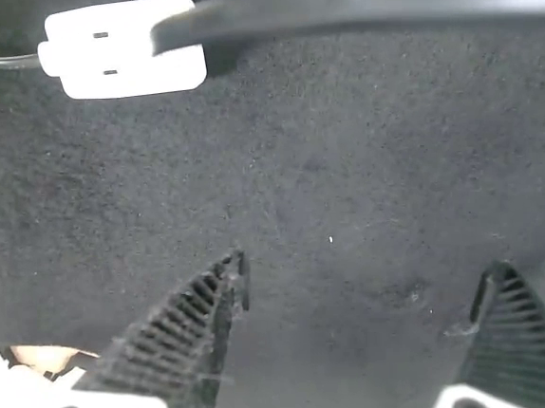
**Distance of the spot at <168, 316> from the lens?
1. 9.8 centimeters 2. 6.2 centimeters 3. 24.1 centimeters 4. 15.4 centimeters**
1

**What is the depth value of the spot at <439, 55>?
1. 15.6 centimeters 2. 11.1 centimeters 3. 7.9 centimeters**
1

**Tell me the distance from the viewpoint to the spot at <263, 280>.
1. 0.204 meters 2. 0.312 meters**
1

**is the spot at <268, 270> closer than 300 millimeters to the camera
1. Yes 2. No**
1

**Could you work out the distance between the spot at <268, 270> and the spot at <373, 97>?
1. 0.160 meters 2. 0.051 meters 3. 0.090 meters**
3

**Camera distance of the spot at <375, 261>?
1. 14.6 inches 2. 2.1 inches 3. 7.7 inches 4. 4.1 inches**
3

